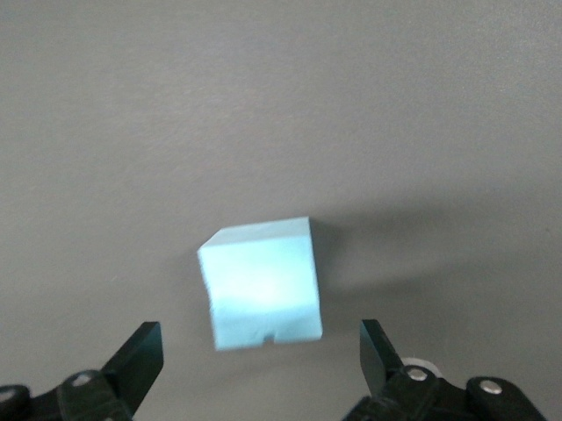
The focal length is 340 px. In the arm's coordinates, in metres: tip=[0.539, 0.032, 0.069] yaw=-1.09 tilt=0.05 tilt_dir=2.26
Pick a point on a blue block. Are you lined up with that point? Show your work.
Blue block: at (258, 271)
Spot straight below the gripper: (267, 321)
Gap right in the picture ≈ -0.004 m
Gap up in the picture ≈ 0.028 m
Picture right, in the arm's axes = (cos(yaw), sin(yaw)) = (cos(-1.09), sin(-1.09)) = (0.462, -0.887)
Picture up, in the arm's axes = (-sin(yaw), cos(yaw)) = (0.887, 0.462)
Move = gap right × picture right + gap up × picture up = -0.004 × (0.462, -0.887) + 0.028 × (0.887, 0.462) = (0.023, 0.016) m
Goal = tip + move = (0.539, 0.032) + (0.023, 0.016) = (0.562, 0.048) m
Distance to move = √(0.023² + 0.016²) = 0.028 m
Lined up (within 0.02 m)? 0.028 ≥ 0.02, so no
